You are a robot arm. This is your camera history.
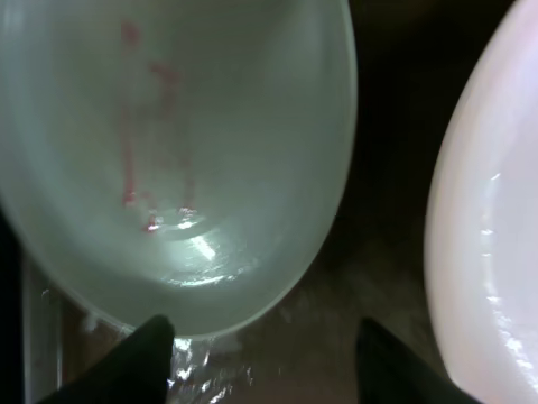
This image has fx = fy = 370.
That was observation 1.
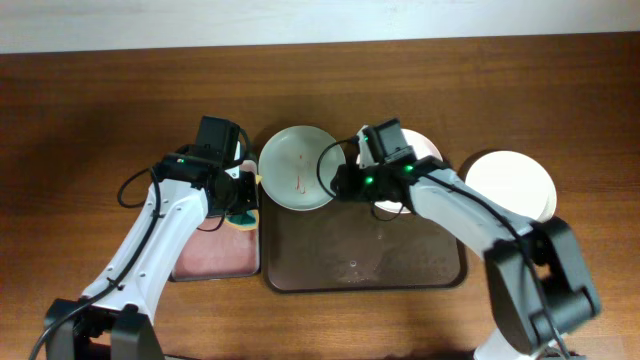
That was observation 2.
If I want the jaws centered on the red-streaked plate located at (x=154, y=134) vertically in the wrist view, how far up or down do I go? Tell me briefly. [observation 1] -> Roughly 2.8 cm up.
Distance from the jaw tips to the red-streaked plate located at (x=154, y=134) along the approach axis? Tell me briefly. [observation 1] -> 9.9 cm.
